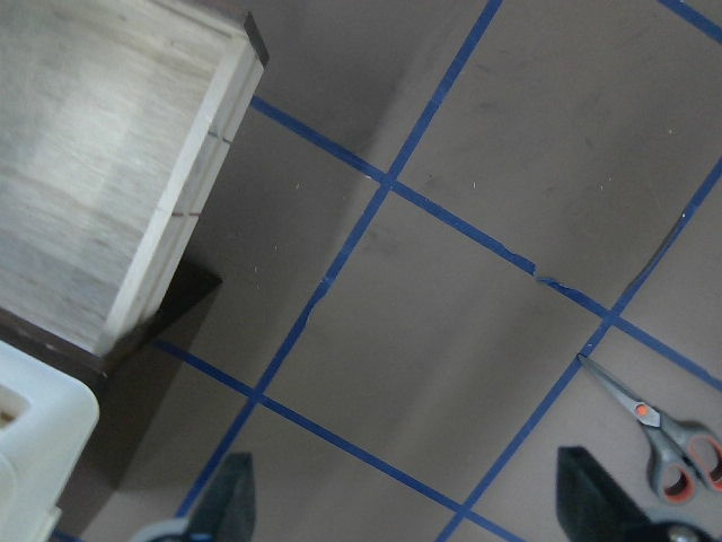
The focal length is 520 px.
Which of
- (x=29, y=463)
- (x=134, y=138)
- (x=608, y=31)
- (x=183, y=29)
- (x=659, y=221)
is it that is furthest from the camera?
(x=659, y=221)

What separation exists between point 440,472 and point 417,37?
0.401 m

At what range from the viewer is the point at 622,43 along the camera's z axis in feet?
1.396

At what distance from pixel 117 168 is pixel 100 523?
0.403 m

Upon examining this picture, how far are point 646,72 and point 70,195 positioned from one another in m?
0.449

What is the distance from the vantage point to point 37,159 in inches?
13.33

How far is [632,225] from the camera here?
45.8 cm

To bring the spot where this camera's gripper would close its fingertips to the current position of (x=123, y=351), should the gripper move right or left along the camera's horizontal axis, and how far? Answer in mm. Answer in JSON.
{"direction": "left", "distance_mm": 151}

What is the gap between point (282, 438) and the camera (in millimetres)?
515

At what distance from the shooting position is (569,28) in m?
0.424

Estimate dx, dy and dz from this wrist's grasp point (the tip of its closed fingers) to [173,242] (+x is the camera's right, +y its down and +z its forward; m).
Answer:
(-0.130, -0.077, 0.165)

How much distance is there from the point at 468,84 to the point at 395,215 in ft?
0.409

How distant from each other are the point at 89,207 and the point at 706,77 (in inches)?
19.11

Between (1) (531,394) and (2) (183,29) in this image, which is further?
(1) (531,394)

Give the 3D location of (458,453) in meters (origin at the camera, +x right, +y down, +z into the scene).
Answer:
(0.094, 0.176, 0.512)

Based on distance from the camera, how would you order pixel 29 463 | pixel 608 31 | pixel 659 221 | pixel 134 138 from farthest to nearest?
pixel 659 221 > pixel 608 31 > pixel 134 138 > pixel 29 463

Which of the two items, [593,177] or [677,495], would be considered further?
[677,495]

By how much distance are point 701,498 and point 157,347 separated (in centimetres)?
54.9

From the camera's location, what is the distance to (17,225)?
343mm

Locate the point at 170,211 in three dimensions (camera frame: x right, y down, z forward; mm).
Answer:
(-110, -35, 300)

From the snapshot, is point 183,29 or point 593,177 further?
point 593,177

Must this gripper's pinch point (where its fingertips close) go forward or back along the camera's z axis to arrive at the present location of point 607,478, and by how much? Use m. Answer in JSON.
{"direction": "back", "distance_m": 0.034}

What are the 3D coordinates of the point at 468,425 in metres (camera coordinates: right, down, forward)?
(0.103, 0.147, 0.505)

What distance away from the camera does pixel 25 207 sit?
34.2cm

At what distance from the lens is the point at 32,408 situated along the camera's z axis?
0.250m

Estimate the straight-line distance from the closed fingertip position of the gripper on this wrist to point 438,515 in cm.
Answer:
41.7

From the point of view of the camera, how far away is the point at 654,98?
17.09 inches
